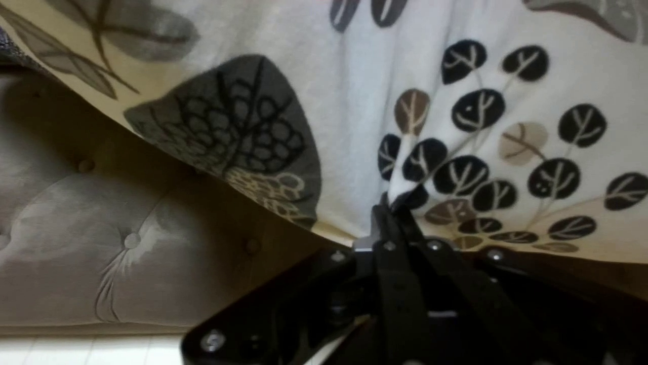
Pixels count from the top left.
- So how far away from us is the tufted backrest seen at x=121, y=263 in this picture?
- 0.470 m.
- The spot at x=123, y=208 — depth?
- About 0.506 m from the camera.
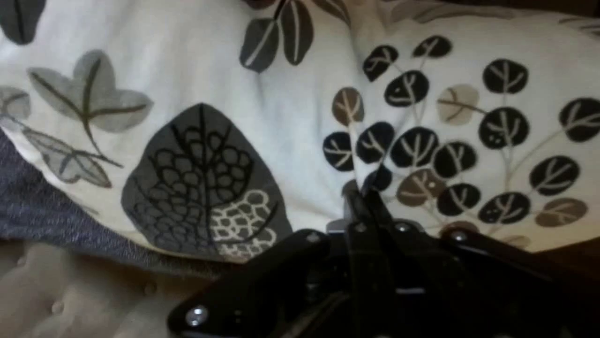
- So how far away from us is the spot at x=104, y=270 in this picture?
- 0.616 m.
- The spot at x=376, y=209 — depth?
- About 0.145 m from the camera.
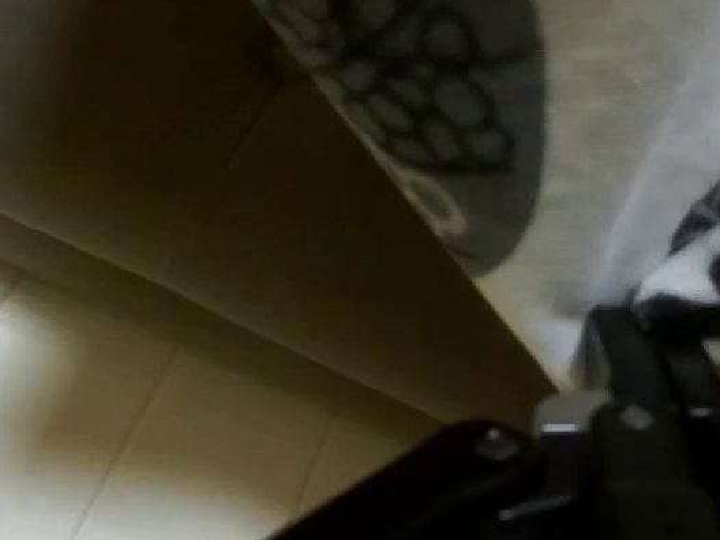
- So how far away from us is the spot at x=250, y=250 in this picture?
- 0.399 m.
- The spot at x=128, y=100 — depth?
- About 0.381 m from the camera.
